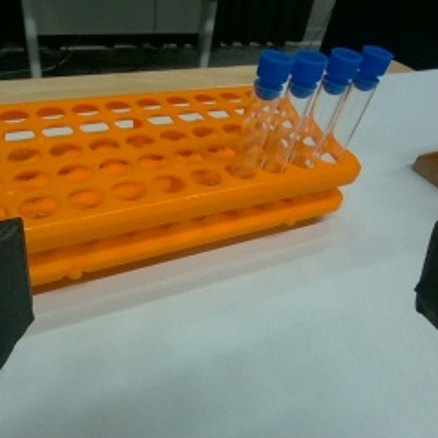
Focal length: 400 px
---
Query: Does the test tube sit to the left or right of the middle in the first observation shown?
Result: right
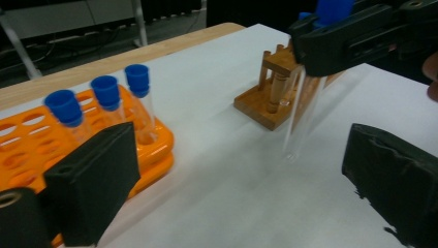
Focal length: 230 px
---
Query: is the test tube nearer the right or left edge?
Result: left
